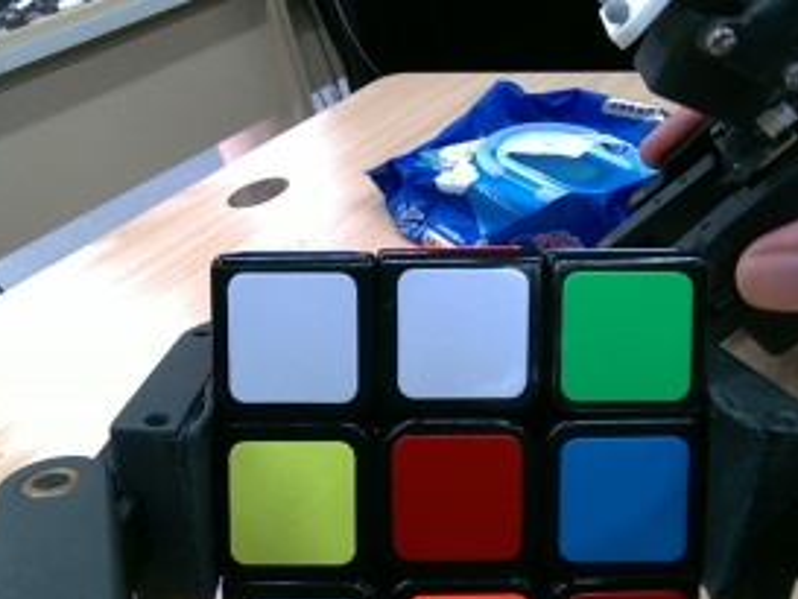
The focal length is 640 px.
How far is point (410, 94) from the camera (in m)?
0.580
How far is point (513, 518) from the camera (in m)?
0.080
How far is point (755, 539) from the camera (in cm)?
7.3
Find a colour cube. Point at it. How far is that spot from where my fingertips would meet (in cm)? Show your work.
Where the fingertips would meet: pixel (426, 361), depth ≈ 11.2 cm
Colour cube: pixel (460, 442), depth ≈ 8.0 cm
Forward = object depth - fingertip depth = 8.0 - 11.2 = -3.2 cm
Right of the fingertips ≈ 0.1 cm
Down from the fingertips ≈ 1.0 cm
Total distance = √(forward² + right² + down²) = √((-3.2)² + 0.1² + 1.0²) = 3.4 cm
